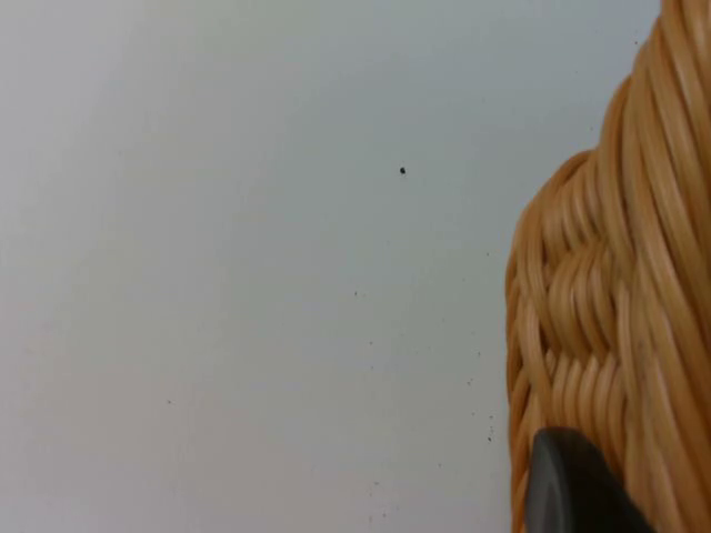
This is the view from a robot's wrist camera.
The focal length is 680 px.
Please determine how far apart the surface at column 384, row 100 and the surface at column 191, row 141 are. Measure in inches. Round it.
That's roughly 3 inches.
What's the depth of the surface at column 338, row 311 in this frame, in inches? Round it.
It's roughly 9 inches from the lens.
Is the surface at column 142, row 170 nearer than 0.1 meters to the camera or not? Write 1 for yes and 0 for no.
0
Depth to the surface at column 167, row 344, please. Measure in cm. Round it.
Depth: 21 centimeters.
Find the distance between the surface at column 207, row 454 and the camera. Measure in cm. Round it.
It's 21 centimeters away.
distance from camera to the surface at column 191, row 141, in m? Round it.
That's 0.23 meters.
